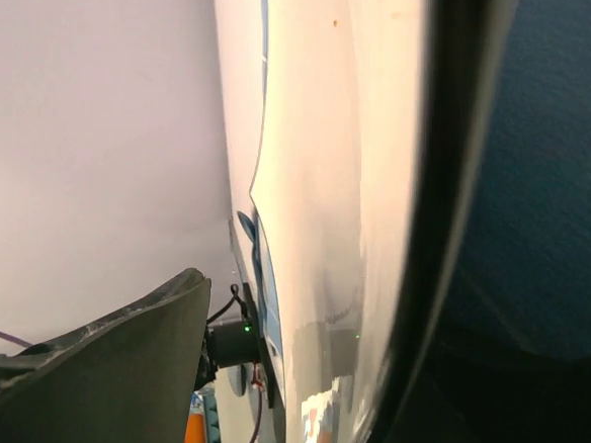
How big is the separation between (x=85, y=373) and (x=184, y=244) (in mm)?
788

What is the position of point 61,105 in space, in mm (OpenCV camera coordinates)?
(-377, -186, 625)

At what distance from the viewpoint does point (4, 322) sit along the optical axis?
0.804 metres

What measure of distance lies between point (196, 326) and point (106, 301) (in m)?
0.819

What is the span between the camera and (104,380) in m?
0.063

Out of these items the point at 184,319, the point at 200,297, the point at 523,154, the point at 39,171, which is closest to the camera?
the point at 523,154

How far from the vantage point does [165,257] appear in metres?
0.825

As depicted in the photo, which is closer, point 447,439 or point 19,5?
point 447,439

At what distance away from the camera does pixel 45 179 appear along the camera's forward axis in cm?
67.5

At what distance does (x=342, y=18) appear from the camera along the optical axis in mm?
143

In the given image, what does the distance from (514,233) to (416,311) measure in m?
0.029

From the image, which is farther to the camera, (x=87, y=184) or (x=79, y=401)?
(x=87, y=184)

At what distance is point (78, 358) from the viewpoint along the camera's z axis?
6.4 cm

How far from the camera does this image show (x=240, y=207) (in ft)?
1.974

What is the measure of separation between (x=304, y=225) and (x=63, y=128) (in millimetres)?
590

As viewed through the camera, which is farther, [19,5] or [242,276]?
[242,276]

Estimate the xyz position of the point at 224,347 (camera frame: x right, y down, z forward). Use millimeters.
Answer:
(-102, 181, 564)

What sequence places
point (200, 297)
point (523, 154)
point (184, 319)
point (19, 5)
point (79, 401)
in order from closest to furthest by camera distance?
point (79, 401) → point (523, 154) → point (184, 319) → point (200, 297) → point (19, 5)

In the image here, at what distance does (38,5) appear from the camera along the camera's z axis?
0.552 metres

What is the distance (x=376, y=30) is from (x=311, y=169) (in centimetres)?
9.7

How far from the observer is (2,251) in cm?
72.1

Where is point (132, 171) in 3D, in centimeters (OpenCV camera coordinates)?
(-29.6, -9.0, 71.0)

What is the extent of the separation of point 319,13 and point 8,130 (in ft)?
2.158
